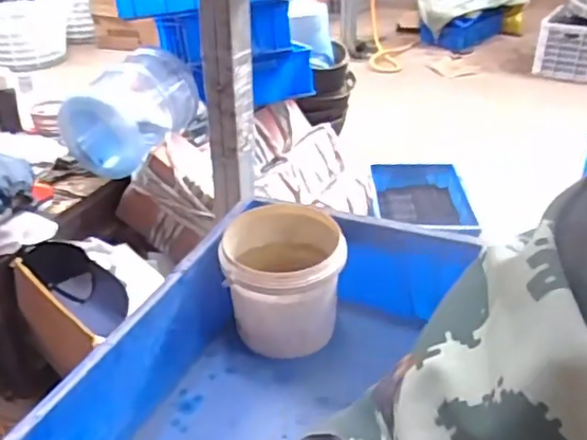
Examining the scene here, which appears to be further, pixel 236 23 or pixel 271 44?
pixel 271 44

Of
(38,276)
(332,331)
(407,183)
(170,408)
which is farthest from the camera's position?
(407,183)

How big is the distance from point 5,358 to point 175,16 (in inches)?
49.23

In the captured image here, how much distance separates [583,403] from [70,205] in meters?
1.82

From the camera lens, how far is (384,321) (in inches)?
35.83

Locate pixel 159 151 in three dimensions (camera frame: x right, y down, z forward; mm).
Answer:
(-391, -198, 1872)

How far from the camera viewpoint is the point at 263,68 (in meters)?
2.08

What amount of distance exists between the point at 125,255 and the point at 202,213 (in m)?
0.25

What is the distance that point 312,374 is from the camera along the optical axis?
2.756 ft

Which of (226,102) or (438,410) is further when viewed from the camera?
(226,102)

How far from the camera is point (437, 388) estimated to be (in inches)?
8.20

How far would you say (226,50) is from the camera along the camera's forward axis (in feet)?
4.70

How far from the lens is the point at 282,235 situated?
0.92m

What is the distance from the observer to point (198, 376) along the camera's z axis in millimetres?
846

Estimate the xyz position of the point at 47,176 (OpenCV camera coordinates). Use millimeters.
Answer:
(-741, -132, 1918)

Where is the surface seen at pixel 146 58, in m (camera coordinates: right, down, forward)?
(-0.451, -0.493, 1.984)

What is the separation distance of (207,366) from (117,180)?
1.18m

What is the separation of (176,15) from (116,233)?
2.338 feet

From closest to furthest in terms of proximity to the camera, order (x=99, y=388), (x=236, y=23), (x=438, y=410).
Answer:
1. (x=438, y=410)
2. (x=99, y=388)
3. (x=236, y=23)

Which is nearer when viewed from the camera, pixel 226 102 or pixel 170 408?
pixel 170 408

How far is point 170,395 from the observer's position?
0.81m

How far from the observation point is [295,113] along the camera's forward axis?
243.6 centimetres

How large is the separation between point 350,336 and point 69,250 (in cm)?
101.3
